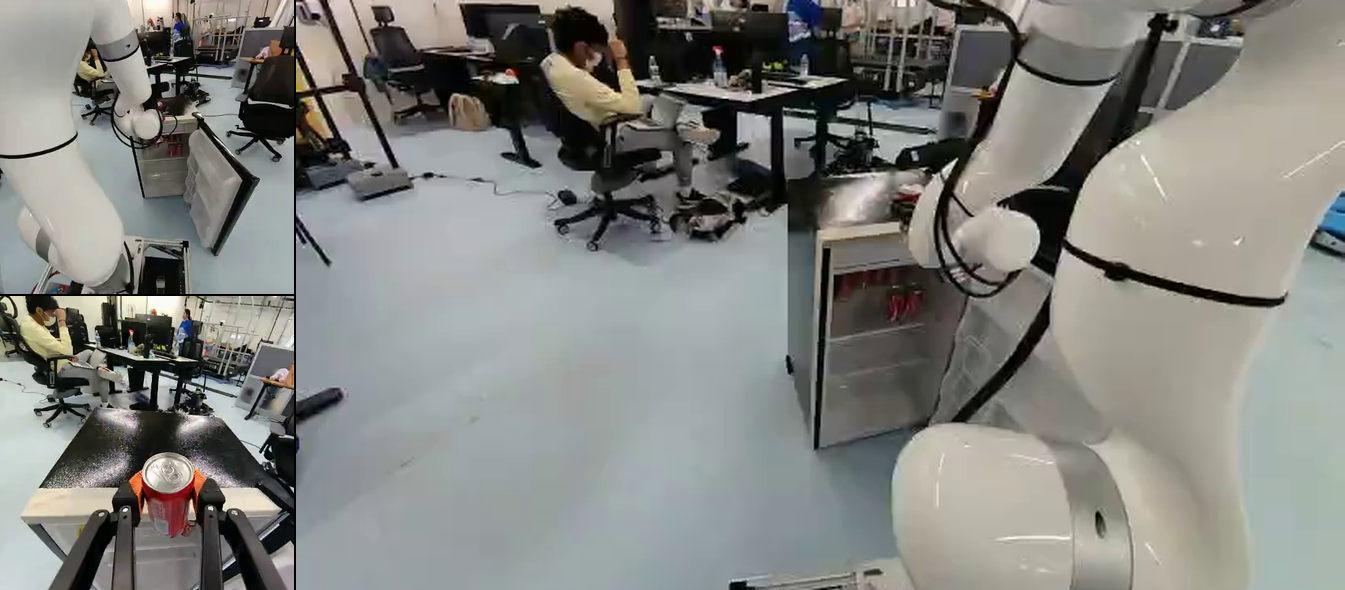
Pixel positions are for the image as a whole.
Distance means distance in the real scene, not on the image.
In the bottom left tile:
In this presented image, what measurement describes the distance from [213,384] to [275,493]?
5.023 metres

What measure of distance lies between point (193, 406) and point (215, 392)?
6.594 feet

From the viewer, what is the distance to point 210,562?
3.11 inches

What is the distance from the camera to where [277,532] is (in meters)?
0.242

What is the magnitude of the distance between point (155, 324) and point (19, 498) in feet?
7.401

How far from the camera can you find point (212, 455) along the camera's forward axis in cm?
35.1

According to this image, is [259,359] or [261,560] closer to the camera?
[261,560]

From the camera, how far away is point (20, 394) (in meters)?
2.691

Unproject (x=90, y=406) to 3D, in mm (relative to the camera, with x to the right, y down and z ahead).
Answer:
(-863, -572, 2459)

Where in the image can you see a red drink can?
[164,507]

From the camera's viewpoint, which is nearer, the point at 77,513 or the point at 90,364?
the point at 77,513

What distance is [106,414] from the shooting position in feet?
1.622

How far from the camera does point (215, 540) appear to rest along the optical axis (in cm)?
9.1

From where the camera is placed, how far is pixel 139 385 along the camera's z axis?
3426 millimetres

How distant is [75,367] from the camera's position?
1628 mm

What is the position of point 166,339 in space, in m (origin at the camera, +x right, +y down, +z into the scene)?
(0.269, -1.398, 2.013)

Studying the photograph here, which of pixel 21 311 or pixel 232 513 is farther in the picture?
pixel 21 311

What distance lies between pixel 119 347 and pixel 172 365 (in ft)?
2.579
